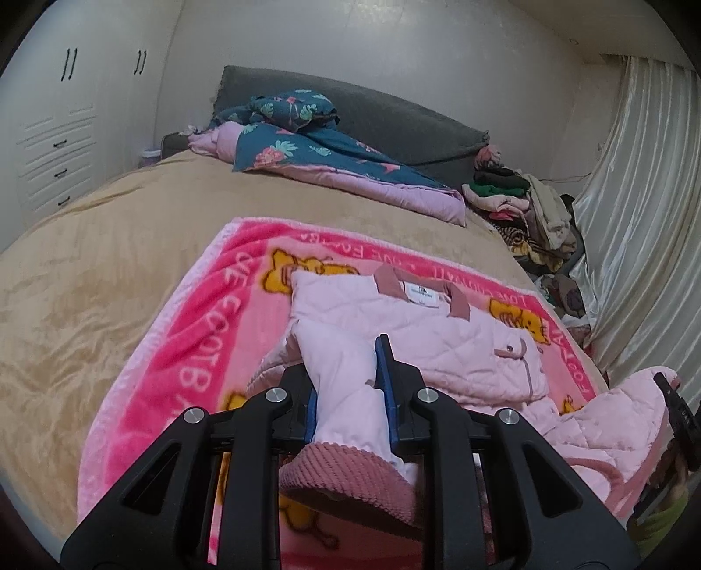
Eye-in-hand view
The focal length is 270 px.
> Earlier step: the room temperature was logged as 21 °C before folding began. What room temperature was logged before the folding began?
21 °C
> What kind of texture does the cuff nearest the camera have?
It has a ribbed, corduroy-like texture.
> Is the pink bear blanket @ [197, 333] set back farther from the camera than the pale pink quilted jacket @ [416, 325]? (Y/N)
N
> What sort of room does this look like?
A bedroom
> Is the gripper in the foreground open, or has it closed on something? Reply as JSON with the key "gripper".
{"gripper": "closed"}
